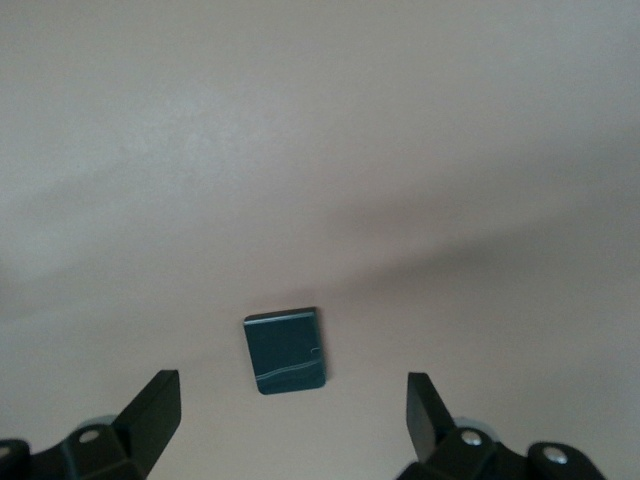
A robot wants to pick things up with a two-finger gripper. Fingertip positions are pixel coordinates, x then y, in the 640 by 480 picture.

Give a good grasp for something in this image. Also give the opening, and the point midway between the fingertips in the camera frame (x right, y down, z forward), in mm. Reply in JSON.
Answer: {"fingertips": [[245, 354], [330, 343]], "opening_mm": 90, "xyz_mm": [-36, 112, 401]}

